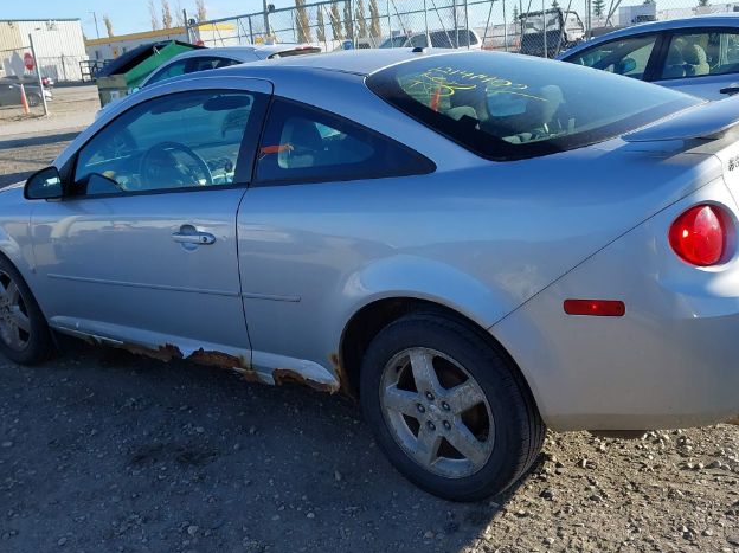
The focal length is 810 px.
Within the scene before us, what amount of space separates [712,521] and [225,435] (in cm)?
206

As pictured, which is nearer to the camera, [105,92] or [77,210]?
[77,210]

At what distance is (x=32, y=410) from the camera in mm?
4203

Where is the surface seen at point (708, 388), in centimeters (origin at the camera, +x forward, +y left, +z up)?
(237, -100, -33)

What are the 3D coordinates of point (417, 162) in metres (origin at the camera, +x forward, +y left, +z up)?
(2.83, -0.17, 0.40)

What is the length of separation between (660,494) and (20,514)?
7.99ft

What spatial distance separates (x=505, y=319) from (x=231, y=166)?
146 centimetres

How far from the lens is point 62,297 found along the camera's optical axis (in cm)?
428

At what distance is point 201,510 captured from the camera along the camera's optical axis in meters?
3.13

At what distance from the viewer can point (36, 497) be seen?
11.0ft

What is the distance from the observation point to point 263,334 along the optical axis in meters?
3.35

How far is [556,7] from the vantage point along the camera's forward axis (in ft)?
48.9

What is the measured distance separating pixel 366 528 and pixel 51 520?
48.9 inches

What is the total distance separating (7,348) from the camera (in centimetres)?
480

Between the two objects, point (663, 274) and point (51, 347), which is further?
point (51, 347)

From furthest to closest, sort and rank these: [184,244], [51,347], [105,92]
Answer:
1. [105,92]
2. [51,347]
3. [184,244]

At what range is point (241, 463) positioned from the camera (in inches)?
136

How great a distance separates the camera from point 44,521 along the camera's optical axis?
318cm

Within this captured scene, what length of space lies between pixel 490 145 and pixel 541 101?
53 centimetres

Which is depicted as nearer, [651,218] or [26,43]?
[651,218]

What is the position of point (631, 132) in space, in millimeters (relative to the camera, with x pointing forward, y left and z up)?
(2861, -935, 515)

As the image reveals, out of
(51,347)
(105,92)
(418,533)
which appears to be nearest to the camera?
(418,533)

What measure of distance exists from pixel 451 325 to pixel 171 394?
198 centimetres
